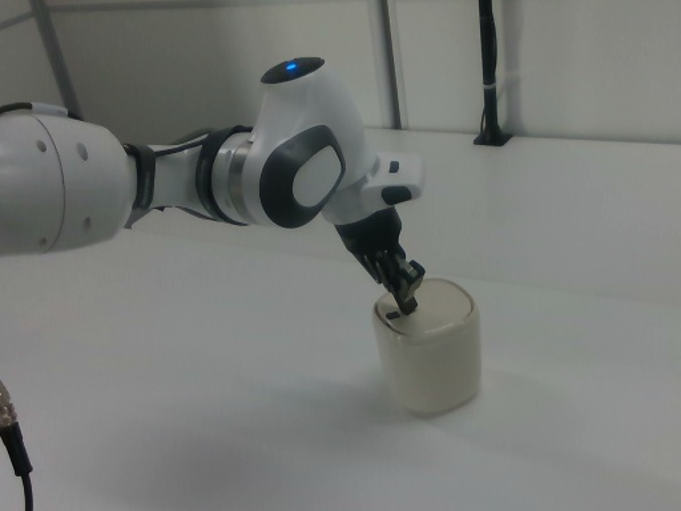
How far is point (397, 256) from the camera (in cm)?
95.9
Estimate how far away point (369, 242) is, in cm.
93.5
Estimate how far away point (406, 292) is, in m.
0.982
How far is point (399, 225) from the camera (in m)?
0.955
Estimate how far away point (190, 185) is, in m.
0.845
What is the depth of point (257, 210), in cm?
80.2
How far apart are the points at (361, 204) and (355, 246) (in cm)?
6.6
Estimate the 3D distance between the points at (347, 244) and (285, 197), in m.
0.172
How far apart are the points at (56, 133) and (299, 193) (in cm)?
25.1
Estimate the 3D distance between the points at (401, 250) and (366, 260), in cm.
5.6
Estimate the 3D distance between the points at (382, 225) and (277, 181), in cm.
18.0
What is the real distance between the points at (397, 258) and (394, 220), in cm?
4.7
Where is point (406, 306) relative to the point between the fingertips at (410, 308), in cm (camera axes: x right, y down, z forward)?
-0.6, -0.2, -1.6
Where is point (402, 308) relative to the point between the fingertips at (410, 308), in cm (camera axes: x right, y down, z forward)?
-1.1, 0.0, -1.4
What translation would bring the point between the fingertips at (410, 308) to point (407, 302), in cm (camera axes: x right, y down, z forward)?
-0.4, -0.7, -2.5
